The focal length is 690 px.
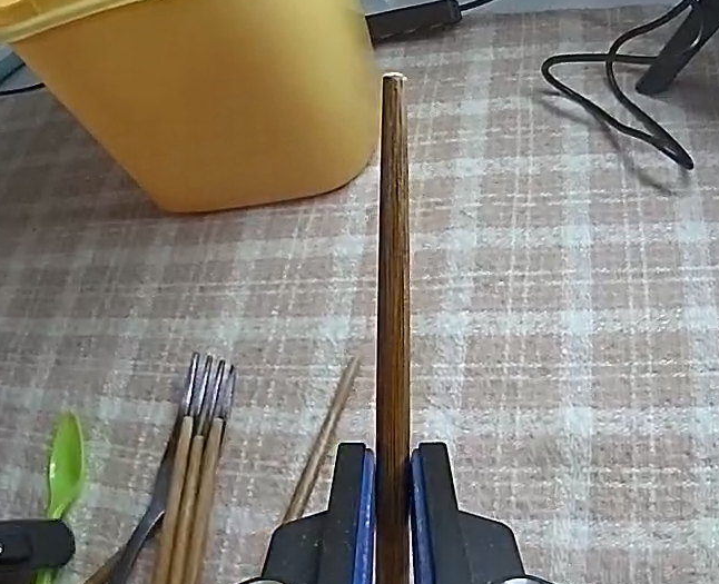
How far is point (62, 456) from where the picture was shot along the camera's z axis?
26.7 centimetres

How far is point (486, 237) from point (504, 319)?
1.53 inches

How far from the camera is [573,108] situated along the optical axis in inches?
11.67

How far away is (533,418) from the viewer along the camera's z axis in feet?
0.751

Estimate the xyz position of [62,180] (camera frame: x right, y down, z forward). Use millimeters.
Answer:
(-174, -65, 373)

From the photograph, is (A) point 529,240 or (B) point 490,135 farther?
(B) point 490,135

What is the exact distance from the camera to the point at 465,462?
0.228m

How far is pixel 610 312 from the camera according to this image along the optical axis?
24.1 cm

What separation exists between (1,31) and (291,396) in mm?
177

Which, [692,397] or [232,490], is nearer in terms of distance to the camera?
[692,397]

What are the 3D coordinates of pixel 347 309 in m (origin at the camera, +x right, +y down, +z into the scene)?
(-0.005, 0.007, 0.273)

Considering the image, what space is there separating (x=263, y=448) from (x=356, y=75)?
0.156 meters

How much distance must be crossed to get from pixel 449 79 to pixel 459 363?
15.3 cm

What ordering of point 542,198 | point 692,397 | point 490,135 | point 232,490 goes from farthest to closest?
point 490,135 > point 542,198 > point 232,490 > point 692,397

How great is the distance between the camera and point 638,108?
28.2 centimetres

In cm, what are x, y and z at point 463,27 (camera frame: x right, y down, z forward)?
(5.5, -14.2, 34.6)

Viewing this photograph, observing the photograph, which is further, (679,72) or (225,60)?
(679,72)

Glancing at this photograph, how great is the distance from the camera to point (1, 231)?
0.366 meters

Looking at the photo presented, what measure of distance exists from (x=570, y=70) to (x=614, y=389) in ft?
0.541

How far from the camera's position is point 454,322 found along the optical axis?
0.257 m

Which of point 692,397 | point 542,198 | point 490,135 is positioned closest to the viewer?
point 692,397

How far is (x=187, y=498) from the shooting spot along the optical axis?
238mm

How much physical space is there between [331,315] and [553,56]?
6.76 inches
